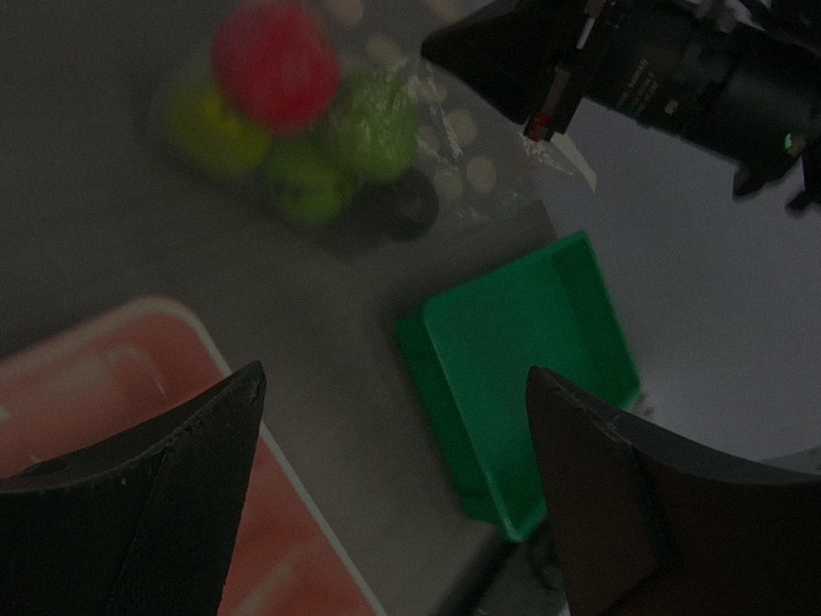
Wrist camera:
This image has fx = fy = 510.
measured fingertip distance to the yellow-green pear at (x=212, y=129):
26.4 centimetres
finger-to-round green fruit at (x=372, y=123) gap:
24.9 centimetres
